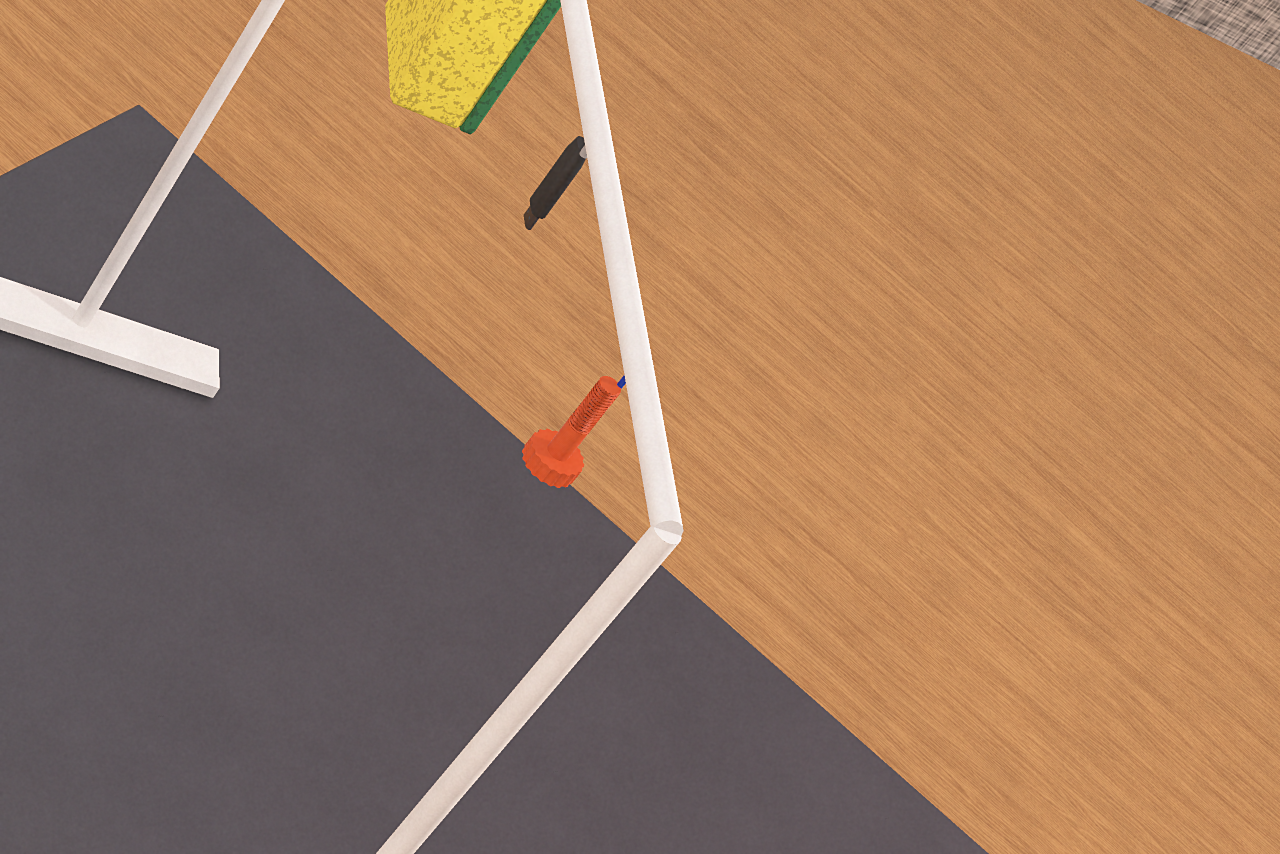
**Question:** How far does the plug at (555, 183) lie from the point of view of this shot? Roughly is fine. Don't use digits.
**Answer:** ninety centimetres

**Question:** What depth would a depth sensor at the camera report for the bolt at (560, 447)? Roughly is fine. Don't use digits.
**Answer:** eighty-two centimetres

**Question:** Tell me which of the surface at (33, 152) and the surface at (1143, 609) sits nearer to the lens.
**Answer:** the surface at (33, 152)

